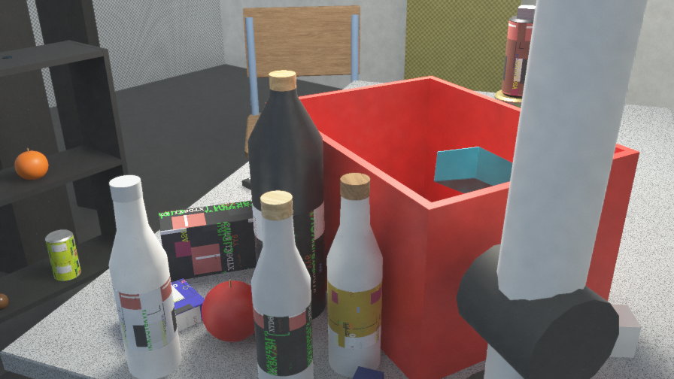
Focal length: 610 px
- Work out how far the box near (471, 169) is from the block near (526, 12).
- 44.1cm
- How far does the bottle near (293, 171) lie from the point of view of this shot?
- 69.2cm
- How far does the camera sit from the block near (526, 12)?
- 102.6cm
